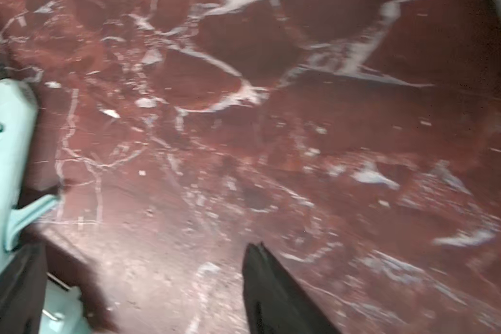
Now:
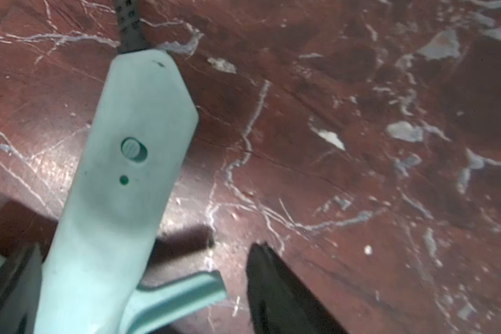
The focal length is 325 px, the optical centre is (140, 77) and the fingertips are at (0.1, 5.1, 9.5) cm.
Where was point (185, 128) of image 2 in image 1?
[22, 113]
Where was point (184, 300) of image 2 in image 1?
[37, 209]
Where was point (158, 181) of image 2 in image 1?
[11, 140]
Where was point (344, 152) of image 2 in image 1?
[119, 119]
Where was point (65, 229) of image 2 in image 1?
out of view
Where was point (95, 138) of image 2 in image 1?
out of view
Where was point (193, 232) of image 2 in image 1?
[51, 181]
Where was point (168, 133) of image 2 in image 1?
[13, 114]
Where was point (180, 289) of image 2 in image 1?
[36, 205]
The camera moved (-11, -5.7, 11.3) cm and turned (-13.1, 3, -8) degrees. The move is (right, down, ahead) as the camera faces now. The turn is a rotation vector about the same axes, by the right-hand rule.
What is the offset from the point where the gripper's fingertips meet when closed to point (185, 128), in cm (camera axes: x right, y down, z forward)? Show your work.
Match in image 1: (22, 113)
Lens distortion: small
Corrected for the turn = (22, 113) rotated by (13.1, -3, 8) degrees = (3, 20)
Shift in x = 3 − 185 = -182 px
Pixels from centre = 3 − 140 = -137 px
Depth = (focal length × move right − pixels from centre × move ahead) / shift = (325 × (-11) − (-137) × 11.3) / (-182) = (-3575 − (-1548.1)) / (-182) = -2026.9 / (-182) = 11.1 cm
Right of the camera = (x − centre x) × depth / focal length = (185 − 140) × 11.1 / 325 = 1.5 cm
Down from the camera = (y − centre y) × depth / focal length = (128 − 77) × 11.1 / 325 = 1.7 cm
Offset = (right, down, depth) − fingertips = (1.5, 1.7, 11.1) − (0.1, 5.1, 9.5) = (1.4, -3.4, 1.6) cm
Is that point where the fingertips would close? no
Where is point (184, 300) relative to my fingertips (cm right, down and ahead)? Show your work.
Match in image 1: (37, 209)
Lens distortion: small
Corrected for the turn = (37, 209) rotated by (13.1, -3, 8) degrees = (13, 115)
Shift in y = 115 − 300 = -185 px
Pixels from centre = 115 − 77 = 38 px
Depth = (focal length × move down − pixels from centre × move ahead) / shift = (325 × (-5.7) − 38 × 11.3) / (-185) = (-1852.5 − 429.4) / (-185) = -2281.9 / (-185) = 12.3 cm
Right of the camera ≈ 1.7 cm
Down from the camera ≈ 7.9 cm
Offset = (right, down, depth) − fingertips = (1.7, 7.9, 12.3) − (0.1, 5.1, 9.5) = (1.6, 2.8, 2.8) cm
Is that point where the fingertips would close? no
